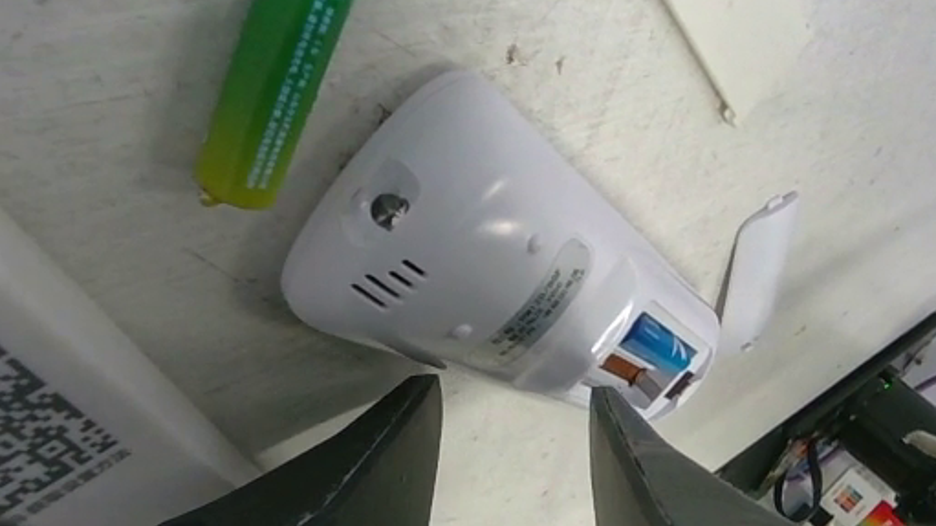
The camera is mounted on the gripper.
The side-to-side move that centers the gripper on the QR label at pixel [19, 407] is 48 millimetres left.
